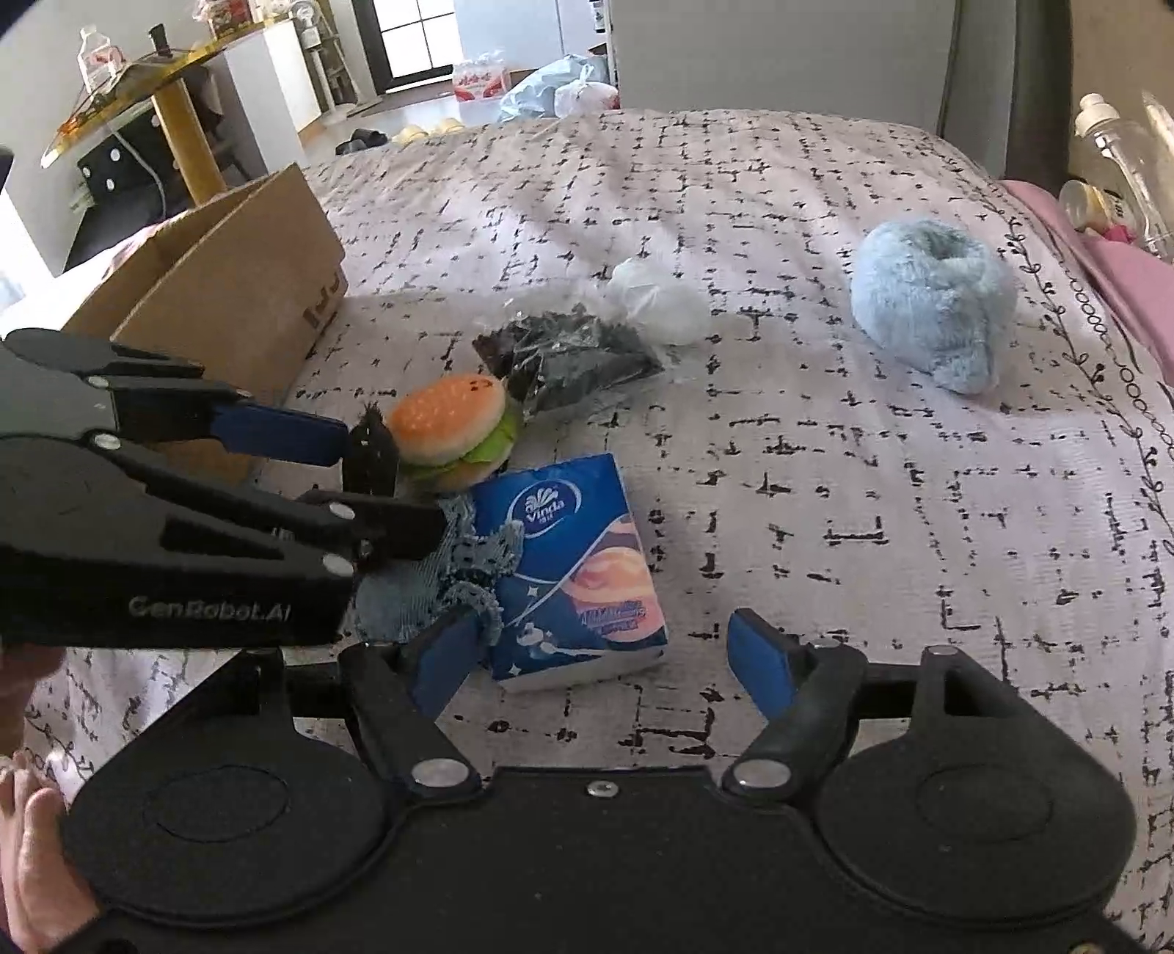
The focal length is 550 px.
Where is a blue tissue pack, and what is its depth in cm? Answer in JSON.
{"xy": [580, 607], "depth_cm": 15.9}
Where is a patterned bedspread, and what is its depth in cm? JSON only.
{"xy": [805, 481], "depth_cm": 20.6}
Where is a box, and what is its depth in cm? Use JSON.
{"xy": [238, 286], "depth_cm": 21.4}
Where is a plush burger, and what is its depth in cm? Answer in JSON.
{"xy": [454, 428], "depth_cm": 19.3}
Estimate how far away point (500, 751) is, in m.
0.158
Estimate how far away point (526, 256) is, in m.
0.329
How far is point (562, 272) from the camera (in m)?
0.309
